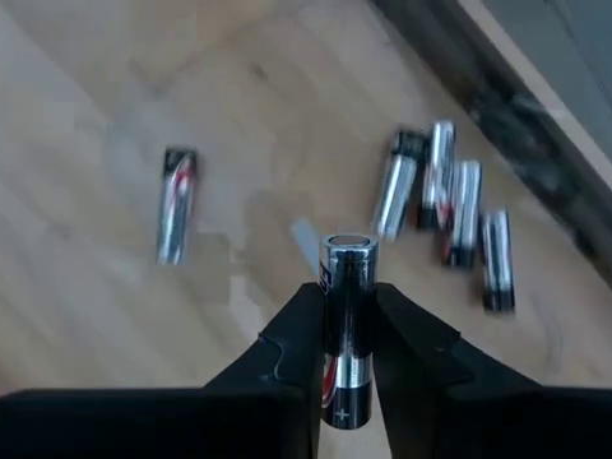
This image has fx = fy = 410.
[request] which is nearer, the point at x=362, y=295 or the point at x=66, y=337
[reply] The point at x=362, y=295.
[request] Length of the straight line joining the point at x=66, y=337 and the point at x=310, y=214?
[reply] 132 millimeters.
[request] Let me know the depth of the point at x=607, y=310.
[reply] 217 millimeters.
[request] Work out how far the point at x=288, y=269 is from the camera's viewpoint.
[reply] 205 millimeters.
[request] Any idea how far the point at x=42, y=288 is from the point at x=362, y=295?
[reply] 173 millimeters.
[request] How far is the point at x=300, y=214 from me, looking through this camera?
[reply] 205 millimeters.
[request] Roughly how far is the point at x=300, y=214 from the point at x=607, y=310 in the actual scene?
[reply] 169 millimeters.
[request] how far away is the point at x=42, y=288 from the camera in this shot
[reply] 196 millimeters.
